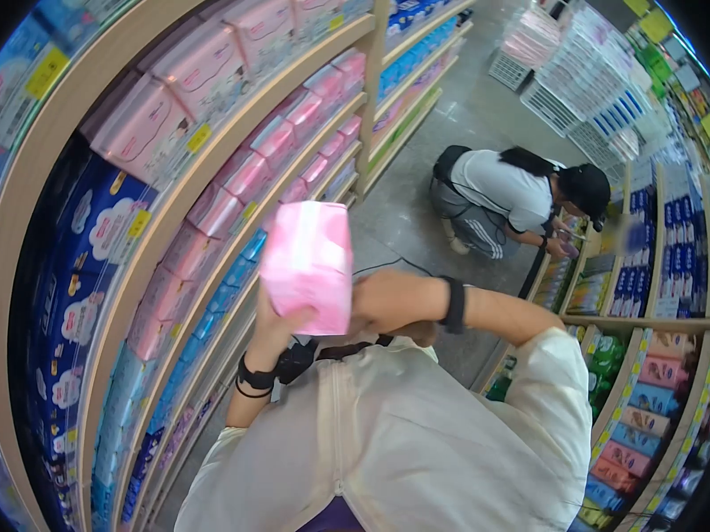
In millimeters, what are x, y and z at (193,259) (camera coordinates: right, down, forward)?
(-300, -16, 441)

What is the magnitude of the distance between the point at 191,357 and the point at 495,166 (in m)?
1.312

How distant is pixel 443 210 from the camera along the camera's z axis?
1.351m

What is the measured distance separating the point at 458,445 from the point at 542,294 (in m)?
1.461

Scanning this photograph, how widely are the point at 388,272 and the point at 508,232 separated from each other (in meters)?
0.982

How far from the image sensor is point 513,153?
972 mm

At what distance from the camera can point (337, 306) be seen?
23.2 centimetres

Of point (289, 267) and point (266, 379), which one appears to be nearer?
point (289, 267)

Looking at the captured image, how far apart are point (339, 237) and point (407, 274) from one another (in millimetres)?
137

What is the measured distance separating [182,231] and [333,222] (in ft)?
1.217

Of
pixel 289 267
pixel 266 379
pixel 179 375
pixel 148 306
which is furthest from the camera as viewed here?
pixel 179 375

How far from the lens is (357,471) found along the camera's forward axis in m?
0.163

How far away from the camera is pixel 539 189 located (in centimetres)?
83.7

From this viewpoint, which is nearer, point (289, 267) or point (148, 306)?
point (289, 267)

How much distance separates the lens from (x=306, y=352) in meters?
0.371

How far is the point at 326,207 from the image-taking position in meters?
0.246

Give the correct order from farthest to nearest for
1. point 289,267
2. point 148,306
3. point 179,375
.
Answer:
1. point 179,375
2. point 148,306
3. point 289,267

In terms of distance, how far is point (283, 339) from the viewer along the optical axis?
27.2 cm

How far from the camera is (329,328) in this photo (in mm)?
266

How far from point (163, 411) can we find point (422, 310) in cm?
89.9

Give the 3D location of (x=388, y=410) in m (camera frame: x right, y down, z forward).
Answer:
(0.031, 0.129, 0.218)

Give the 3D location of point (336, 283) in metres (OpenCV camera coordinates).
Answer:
(-0.014, 0.013, 0.205)

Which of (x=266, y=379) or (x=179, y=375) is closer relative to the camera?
(x=266, y=379)
